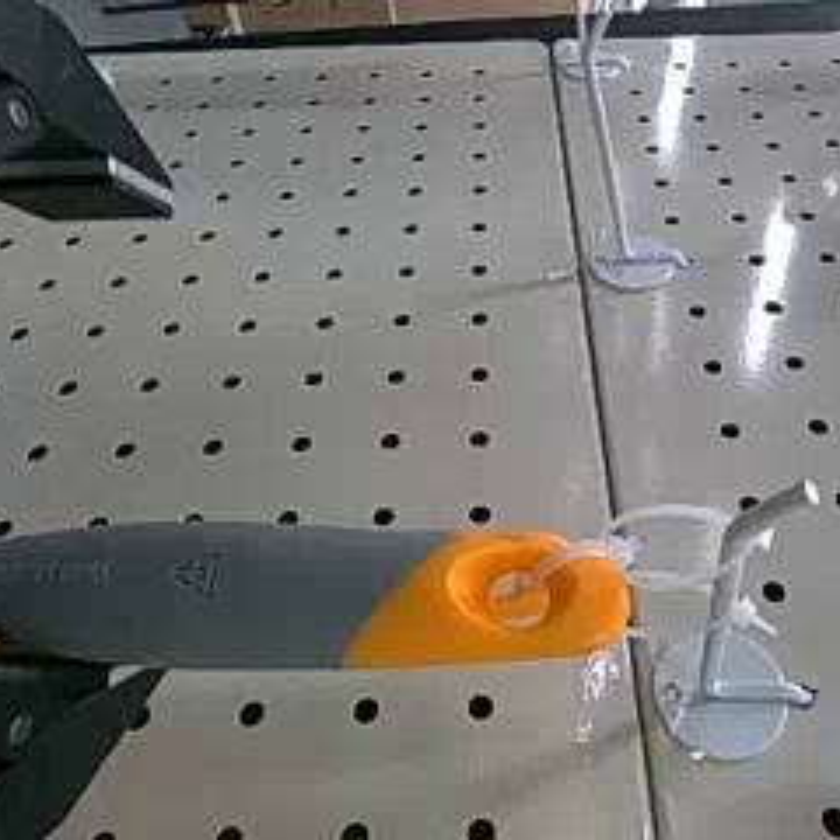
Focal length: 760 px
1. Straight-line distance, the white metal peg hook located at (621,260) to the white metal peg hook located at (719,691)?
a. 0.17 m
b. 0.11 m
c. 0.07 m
a
